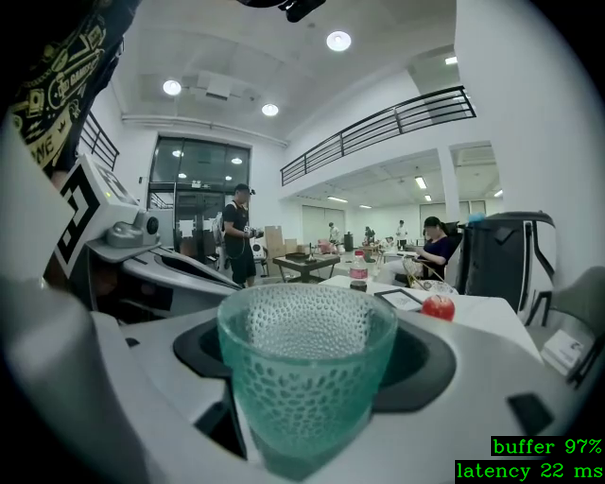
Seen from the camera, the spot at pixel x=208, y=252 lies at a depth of 4.20 m.
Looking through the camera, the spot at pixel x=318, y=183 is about 3.92 m away.
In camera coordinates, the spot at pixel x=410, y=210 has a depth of 5.15 m.
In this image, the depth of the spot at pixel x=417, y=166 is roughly 2.63 m.
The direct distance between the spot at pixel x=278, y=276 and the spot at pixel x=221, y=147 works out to 5.10 m.
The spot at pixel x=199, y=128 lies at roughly 3.40 m from the camera.
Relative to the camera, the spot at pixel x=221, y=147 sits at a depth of 4.27 m.
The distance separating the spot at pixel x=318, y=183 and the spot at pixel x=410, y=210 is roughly 4.18 m.
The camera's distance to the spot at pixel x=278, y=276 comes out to 3.04 m.
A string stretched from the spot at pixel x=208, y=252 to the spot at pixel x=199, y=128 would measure 4.36 m.
